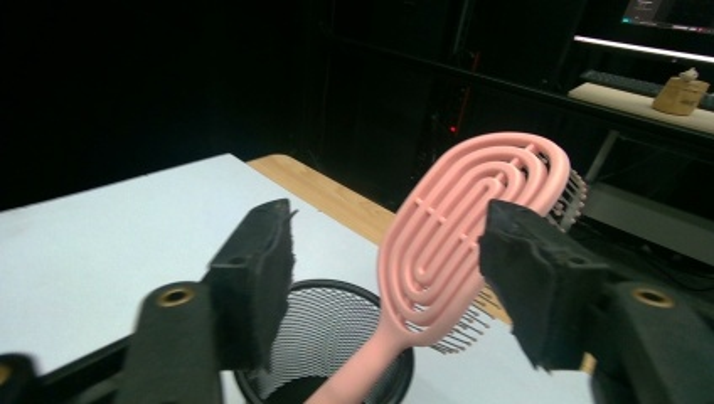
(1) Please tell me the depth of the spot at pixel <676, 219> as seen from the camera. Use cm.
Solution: 129.8 cm
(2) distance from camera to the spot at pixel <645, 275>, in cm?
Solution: 156.3 cm
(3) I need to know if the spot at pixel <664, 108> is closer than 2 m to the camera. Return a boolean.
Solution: true
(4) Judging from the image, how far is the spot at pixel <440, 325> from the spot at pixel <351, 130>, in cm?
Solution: 146.5 cm
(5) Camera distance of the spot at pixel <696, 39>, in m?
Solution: 1.097 m
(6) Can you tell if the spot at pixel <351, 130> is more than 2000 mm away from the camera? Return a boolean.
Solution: false
